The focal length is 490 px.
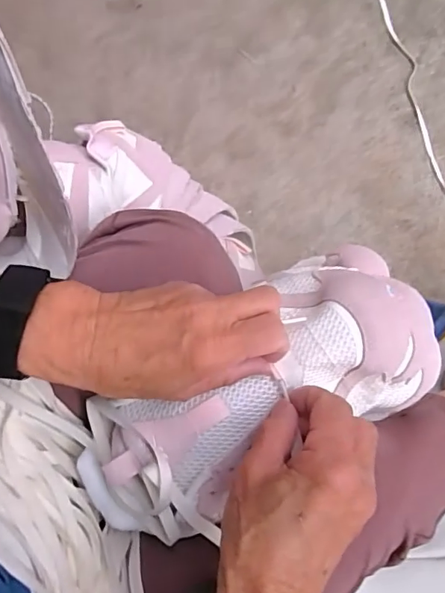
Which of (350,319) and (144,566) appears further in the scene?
(144,566)

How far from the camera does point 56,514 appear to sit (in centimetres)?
33.5

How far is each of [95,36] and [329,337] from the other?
78.6 cm

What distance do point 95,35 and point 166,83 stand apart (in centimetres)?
15.4

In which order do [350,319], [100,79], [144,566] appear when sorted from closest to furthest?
[350,319] → [144,566] → [100,79]

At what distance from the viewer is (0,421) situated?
336 millimetres

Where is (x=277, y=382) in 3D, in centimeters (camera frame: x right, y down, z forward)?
(3.5, 5.4, 30.6)

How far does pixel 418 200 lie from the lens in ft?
2.519

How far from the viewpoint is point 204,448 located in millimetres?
305

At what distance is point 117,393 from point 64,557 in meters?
0.134

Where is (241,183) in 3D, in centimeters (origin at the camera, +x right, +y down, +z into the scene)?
(3.3, -18.2, 78.9)

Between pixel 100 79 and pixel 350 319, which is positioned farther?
pixel 100 79

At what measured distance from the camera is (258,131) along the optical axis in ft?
2.684

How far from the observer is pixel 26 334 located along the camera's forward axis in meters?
0.255

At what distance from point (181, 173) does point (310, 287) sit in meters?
0.314

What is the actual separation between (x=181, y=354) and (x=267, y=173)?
1.933 feet

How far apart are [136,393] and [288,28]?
2.608 ft

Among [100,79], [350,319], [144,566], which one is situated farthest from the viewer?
[100,79]

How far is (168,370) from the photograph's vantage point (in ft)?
0.859

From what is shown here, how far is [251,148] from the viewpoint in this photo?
0.807 metres

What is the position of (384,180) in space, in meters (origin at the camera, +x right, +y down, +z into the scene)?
(0.261, -0.186, 0.777)

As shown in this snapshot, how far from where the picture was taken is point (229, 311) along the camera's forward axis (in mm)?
270
